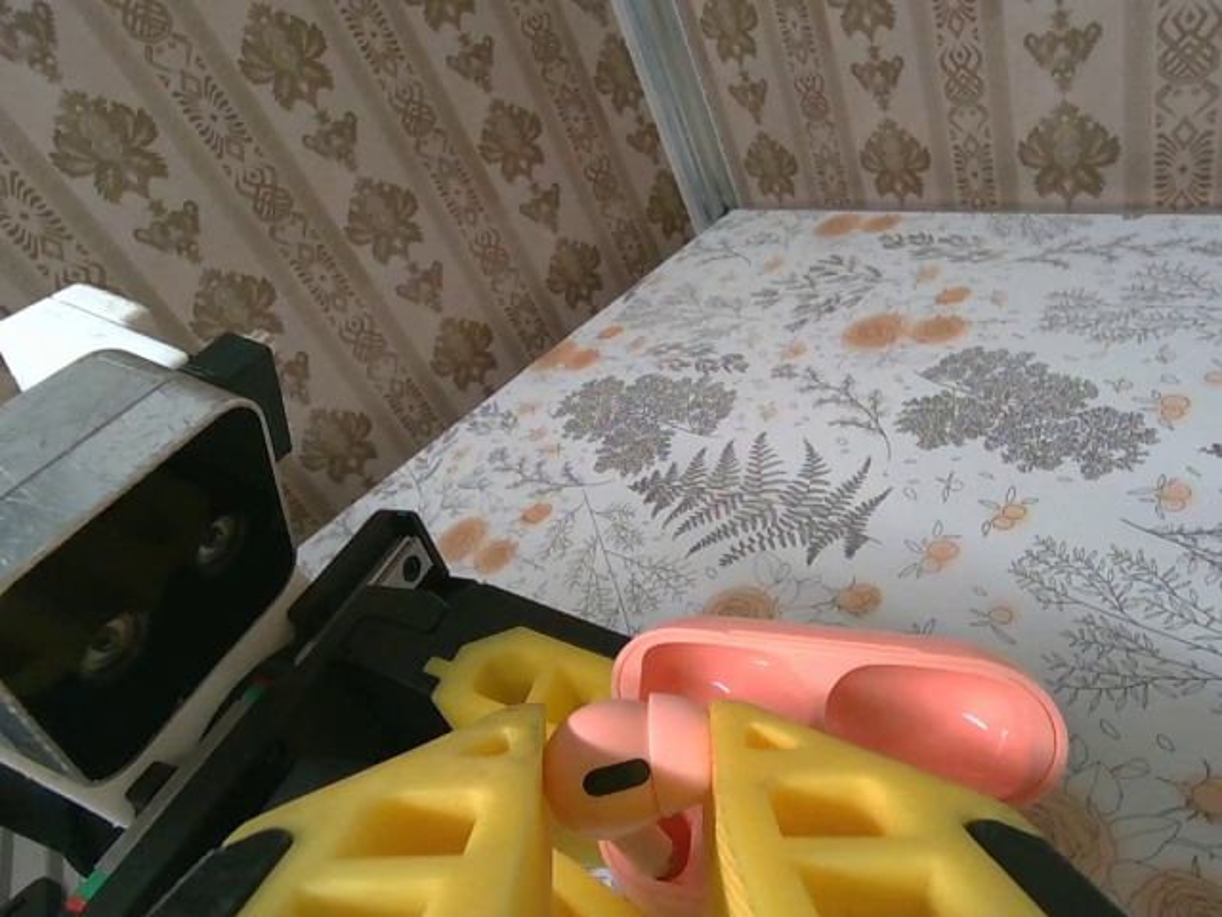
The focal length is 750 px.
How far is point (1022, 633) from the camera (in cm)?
29.1
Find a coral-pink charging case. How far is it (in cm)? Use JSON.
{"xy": [936, 705], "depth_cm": 9.8}
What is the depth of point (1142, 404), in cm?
35.5
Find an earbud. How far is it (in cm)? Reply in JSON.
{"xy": [625, 763], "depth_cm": 8.1}
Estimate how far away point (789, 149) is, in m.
0.710
